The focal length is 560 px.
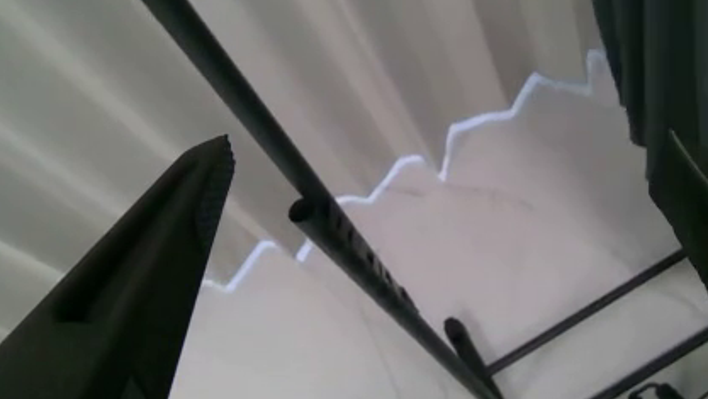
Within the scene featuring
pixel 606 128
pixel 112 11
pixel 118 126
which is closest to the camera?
pixel 112 11

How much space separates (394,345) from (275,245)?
0.39 metres

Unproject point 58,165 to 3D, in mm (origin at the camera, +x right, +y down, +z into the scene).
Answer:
(-545, -64, 1060)

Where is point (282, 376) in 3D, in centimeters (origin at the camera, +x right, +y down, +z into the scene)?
(-15.1, 38.3, 123.3)

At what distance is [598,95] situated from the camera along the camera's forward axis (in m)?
1.29

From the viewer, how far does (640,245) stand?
1058mm

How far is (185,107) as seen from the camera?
3.556ft

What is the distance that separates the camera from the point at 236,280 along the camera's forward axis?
56.14 inches

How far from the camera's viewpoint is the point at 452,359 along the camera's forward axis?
75.9 centimetres

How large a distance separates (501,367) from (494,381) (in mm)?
29

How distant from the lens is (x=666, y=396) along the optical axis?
902 mm

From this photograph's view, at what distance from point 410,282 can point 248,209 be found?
0.40m

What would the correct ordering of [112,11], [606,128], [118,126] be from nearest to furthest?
1. [112,11]
2. [118,126]
3. [606,128]

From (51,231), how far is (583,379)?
1.06m

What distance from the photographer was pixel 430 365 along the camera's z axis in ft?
3.65

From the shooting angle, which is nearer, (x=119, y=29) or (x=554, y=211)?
(x=119, y=29)

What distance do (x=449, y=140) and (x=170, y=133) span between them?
66.1cm

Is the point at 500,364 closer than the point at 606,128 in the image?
Yes

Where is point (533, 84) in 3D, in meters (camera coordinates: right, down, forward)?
(0.462, -0.295, 1.363)

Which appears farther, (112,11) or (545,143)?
(545,143)

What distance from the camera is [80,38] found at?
918mm

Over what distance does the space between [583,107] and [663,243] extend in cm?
40.0

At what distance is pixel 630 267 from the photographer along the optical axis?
3.426 ft
